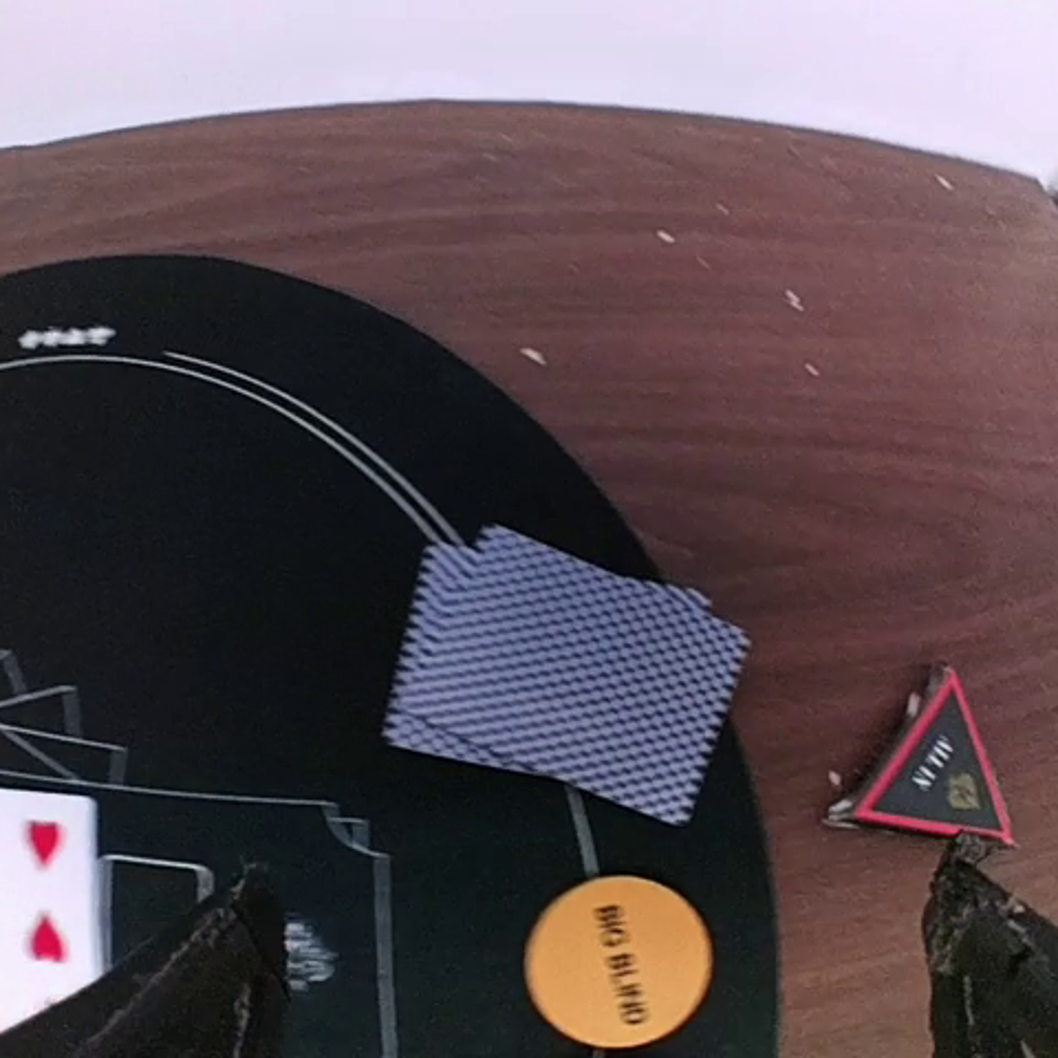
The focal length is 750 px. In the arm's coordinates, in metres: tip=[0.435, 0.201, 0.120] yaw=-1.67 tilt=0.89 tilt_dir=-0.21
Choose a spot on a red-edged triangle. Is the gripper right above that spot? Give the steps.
Red-edged triangle: at (935, 765)
Going straight down, the gripper lands at: (554, 898)
Offset right in the picture ~ 0.116 m
Offset up in the picture ~ 0.033 m
Picture right, in the arm's axes = (cos(yaw), sin(yaw)) = (cos(-1.67), sin(-1.67)) = (-0.099, -0.995)
Picture up, in the arm's axes = (-sin(yaw), cos(yaw)) = (0.995, -0.099)
Move = offset right * picture right + offset up * picture up = 0.116 * (-0.099, -0.995) + 0.033 * (0.995, -0.099) = (0.021, -0.119) m
Goal = tip + move = (0.435, 0.201) + (0.021, -0.119) = (0.456, 0.082) m
Distance to move = sqrt(0.021**2 + (-0.119)**2) = 0.121 m
Lined up (within 0.02 m)? 0.121 >= 0.02, so no
